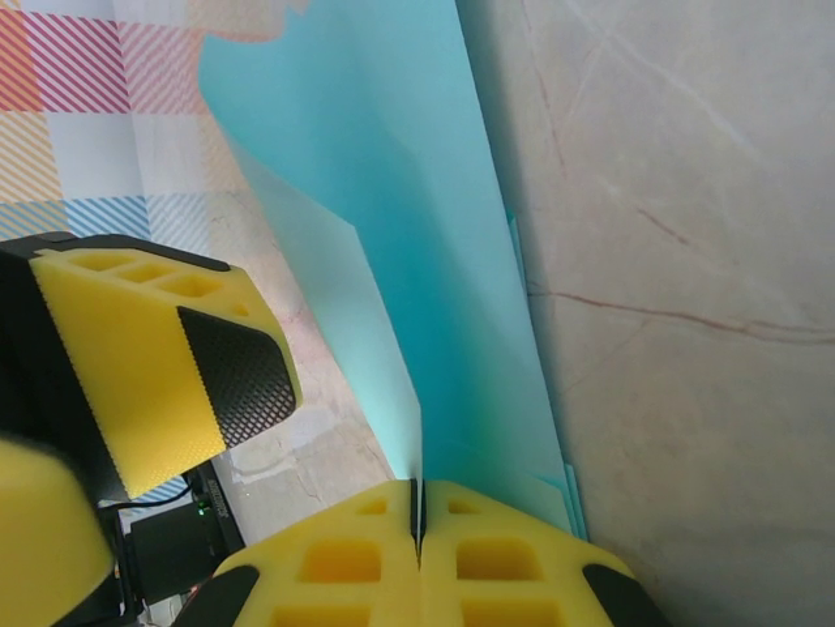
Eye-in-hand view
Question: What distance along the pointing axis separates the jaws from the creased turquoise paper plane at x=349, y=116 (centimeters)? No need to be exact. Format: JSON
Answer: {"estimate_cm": 5}

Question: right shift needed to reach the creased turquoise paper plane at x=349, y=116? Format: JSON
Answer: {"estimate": false}

